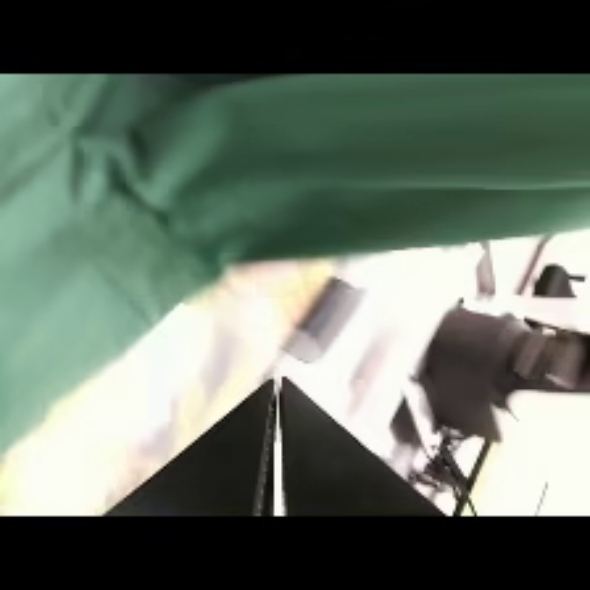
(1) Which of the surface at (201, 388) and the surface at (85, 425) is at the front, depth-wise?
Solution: The surface at (85, 425).
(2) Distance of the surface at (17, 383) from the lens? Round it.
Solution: Around 29cm.
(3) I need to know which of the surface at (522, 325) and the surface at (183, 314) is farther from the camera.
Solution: The surface at (522, 325).
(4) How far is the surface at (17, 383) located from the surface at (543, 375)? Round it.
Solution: Around 43cm.
